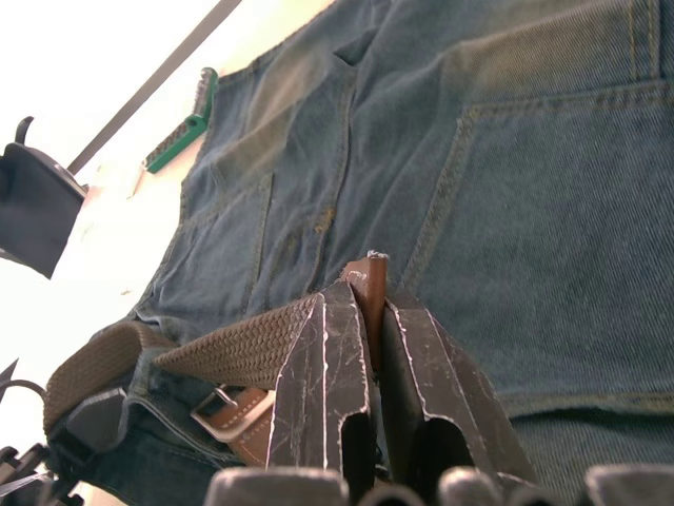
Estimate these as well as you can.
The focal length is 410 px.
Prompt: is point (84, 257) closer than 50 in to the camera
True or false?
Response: True.

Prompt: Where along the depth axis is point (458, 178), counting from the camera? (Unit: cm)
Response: Point (458, 178) sits about 22.3 cm away.

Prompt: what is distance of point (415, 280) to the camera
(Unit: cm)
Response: The camera is 21.5 cm from point (415, 280).

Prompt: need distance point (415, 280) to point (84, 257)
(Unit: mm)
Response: I'd say 635 mm.

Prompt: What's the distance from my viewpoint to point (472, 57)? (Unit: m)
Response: Depth: 0.243 m.

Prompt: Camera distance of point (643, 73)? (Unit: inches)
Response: About 6.9 in.

